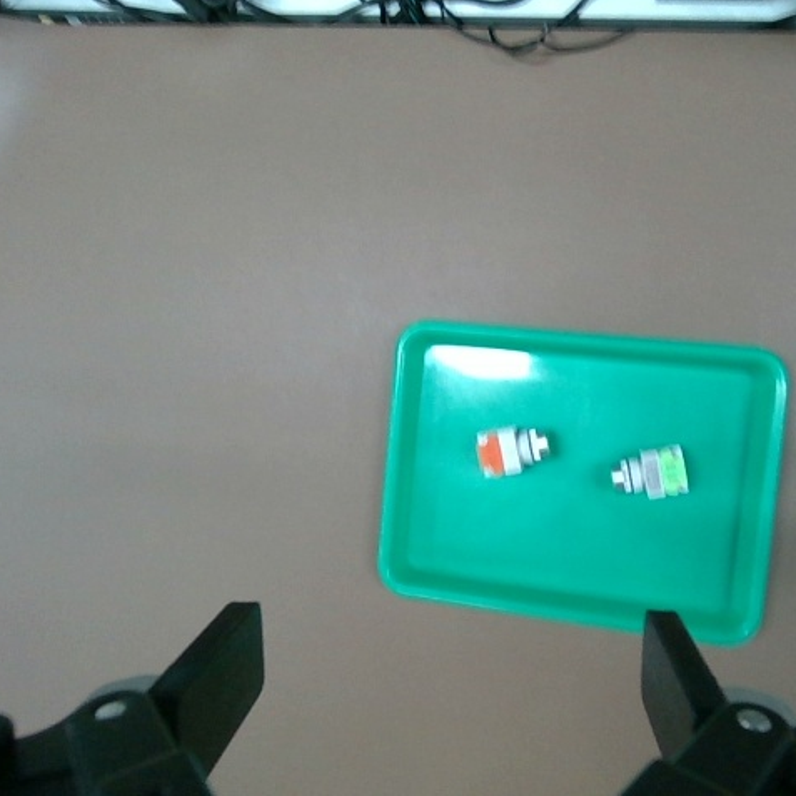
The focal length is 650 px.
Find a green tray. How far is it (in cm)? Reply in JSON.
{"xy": [543, 541], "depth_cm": 59.2}
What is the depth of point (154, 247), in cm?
64.6
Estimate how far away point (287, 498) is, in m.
0.63
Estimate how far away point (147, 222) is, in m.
0.65
